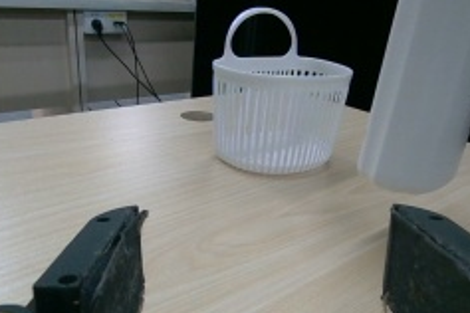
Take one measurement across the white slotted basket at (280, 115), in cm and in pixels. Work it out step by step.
Real span ≈ 12.2 cm
Edges: (213, 78), (342, 110)
Span in the image = sqrt((342 - 213)^2 + (110 - 78)^2) = 133 px
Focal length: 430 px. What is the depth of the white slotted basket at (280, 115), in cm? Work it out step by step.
Distance from the camera = focal length * real span / span in the image = 430 * 12.2 / 133 = 39.4 cm
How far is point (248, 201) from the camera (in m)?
0.354
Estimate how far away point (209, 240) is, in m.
0.295
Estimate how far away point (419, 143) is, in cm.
26.8
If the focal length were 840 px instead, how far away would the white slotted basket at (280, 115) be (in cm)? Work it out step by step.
Distance from the camera = focal length * real span / span in the image = 840 * 12.2 / 133 = 77.1 cm
